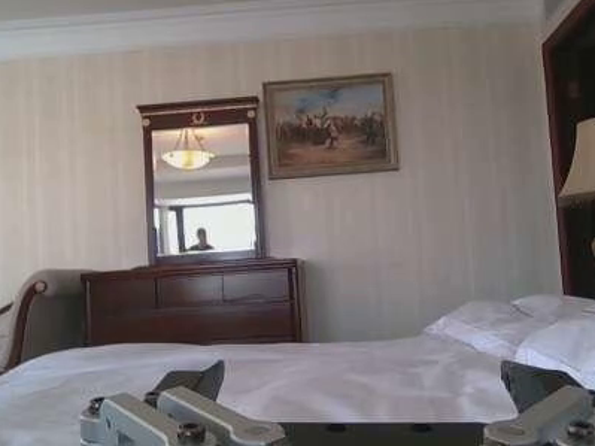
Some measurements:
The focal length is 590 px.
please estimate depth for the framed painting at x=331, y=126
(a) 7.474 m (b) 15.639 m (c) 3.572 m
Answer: (c) 3.572 m
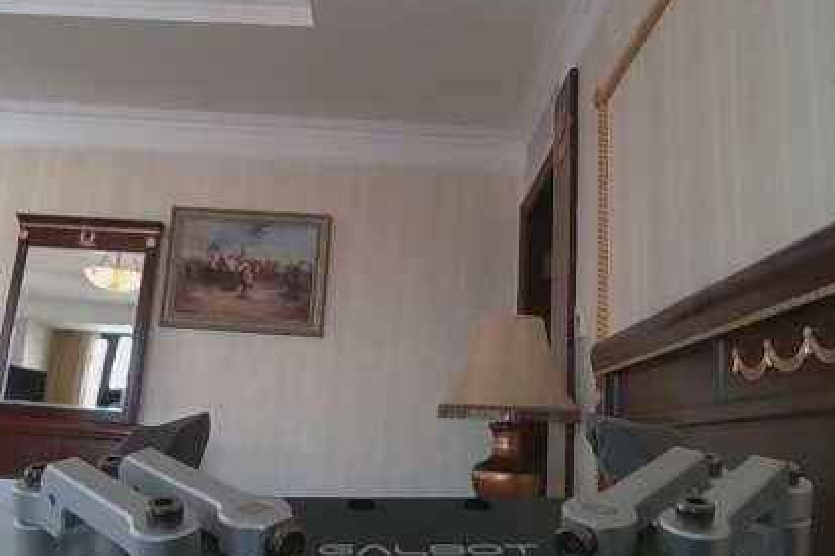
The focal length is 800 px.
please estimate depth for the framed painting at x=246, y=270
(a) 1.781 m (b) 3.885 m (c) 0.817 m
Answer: (b) 3.885 m
